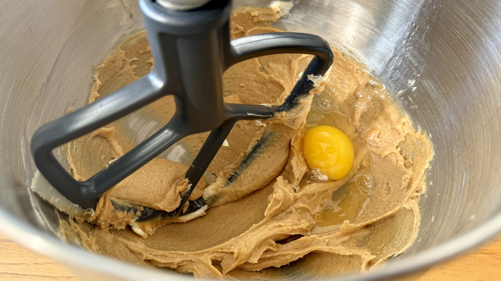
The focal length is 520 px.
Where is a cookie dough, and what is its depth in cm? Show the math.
Position in the image: (258, 174)
Opposite edges: (73, 174), (422, 174)
Span in the image = 422 − 73 = 349 px
Actual span ≈ 20.6 cm
Distance = focal length × actual span / span in the image = 520 × 20.6 / 349 = 30.7 cm
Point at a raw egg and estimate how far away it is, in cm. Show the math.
Position in the image: (328, 151)
Opposite edges: (309, 129), (347, 173)
Span in the image = √((347 − 309)² + (173 − 129)²) = 58 px
Actual span ≈ 3.6 cm
Distance = focal length × actual span / span in the image = 520 × 3.6 / 58 = 32.3 cm
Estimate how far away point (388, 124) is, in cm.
32.6
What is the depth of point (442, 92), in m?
0.302
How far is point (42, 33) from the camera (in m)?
0.269
